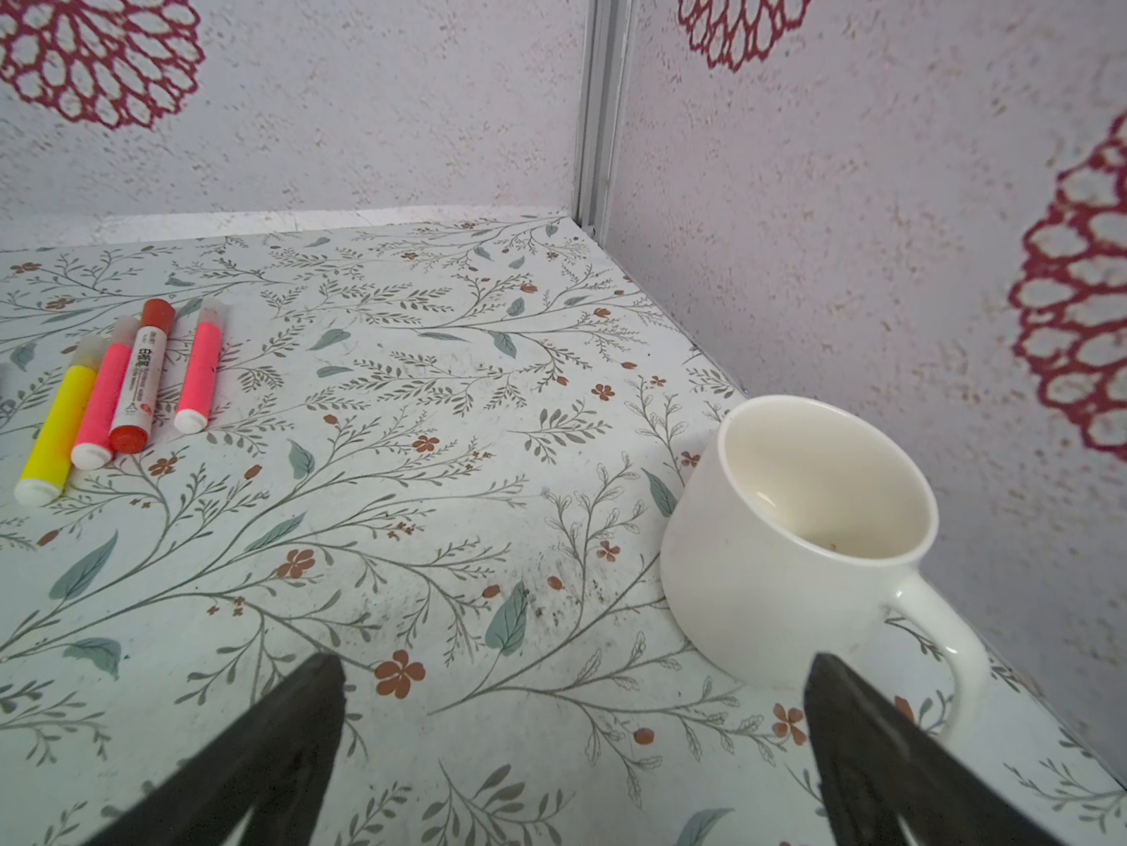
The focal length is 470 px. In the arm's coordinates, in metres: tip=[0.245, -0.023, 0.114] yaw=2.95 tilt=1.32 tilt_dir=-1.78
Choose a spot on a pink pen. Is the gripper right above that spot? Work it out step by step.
Pink pen: at (90, 453)
Spot straight below the gripper: (551, 817)
Offset right in the picture ≈ -0.249 m
Offset up in the picture ≈ 0.138 m
Picture right, in the arm's axes = (cos(yaw), sin(yaw)) = (cos(2.95), sin(2.95)) = (-0.982, 0.190)
Picture up, in the arm's axes = (-sin(yaw), cos(yaw)) = (-0.190, -0.982)
Move = offset right · picture right + offset up · picture up = -0.249 · (-0.982, 0.190) + 0.138 · (-0.190, -0.982) = (0.218, -0.183) m
Target = tip + move = (0.245, -0.023) + (0.218, -0.183) = (0.463, -0.206) m
Distance to move = √(0.218² + (-0.183)²) = 0.285 m
Lined up (within 0.02 m)? 0.285 ≥ 0.02, so no
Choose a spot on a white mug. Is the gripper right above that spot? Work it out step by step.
White mug: at (775, 597)
Spot straight below the gripper: (551, 817)
Offset right in the picture ≈ 0.076 m
Offset up in the picture ≈ 0.048 m
Picture right, in the arm's axes = (cos(yaw), sin(yaw)) = (cos(2.95), sin(2.95)) = (-0.982, 0.190)
Picture up, in the arm's axes = (-sin(yaw), cos(yaw)) = (-0.190, -0.982)
Move = offset right · picture right + offset up · picture up = 0.076 · (-0.982, 0.190) + 0.048 · (-0.190, -0.982) = (-0.084, -0.033) m
Target = tip + move = (0.245, -0.023) + (-0.084, -0.033) = (0.161, -0.056) m
Distance to move = √((-0.084)² + (-0.033)²) = 0.090 m
Lined up (within 0.02 m)? 0.090 ≥ 0.02, so no
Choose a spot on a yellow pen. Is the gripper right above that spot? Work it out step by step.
Yellow pen: at (43, 477)
Spot straight below the gripper: (551, 817)
Offset right in the picture ≈ -0.257 m
Offset up in the picture ≈ 0.120 m
Picture right, in the arm's axes = (cos(yaw), sin(yaw)) = (cos(2.95), sin(2.95)) = (-0.982, 0.190)
Picture up, in the arm's axes = (-sin(yaw), cos(yaw)) = (-0.190, -0.982)
Move = offset right · picture right + offset up · picture up = -0.257 · (-0.982, 0.190) + 0.120 · (-0.190, -0.982) = (0.230, -0.167) m
Target = tip + move = (0.245, -0.023) + (0.230, -0.167) = (0.475, -0.190) m
Distance to move = √(0.230² + (-0.167)²) = 0.284 m
Lined up (within 0.02 m)? 0.284 ≥ 0.02, so no
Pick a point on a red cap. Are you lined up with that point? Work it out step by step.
Red cap: at (160, 315)
Spot straight below the gripper: (551, 817)
Offset right in the picture ≈ -0.288 m
Offset up in the picture ≈ 0.260 m
Picture right, in the arm's axes = (cos(yaw), sin(yaw)) = (cos(2.95), sin(2.95)) = (-0.982, 0.190)
Picture up, in the arm's axes = (-sin(yaw), cos(yaw)) = (-0.190, -0.982)
Move = offset right · picture right + offset up · picture up = -0.288 · (-0.982, 0.190) + 0.260 · (-0.190, -0.982) = (0.233, -0.310) m
Target = tip + move = (0.245, -0.023) + (0.233, -0.310) = (0.478, -0.333) m
Distance to move = √(0.233² + (-0.310)²) = 0.388 m
Lined up (within 0.02 m)? 0.388 ≥ 0.02, so no
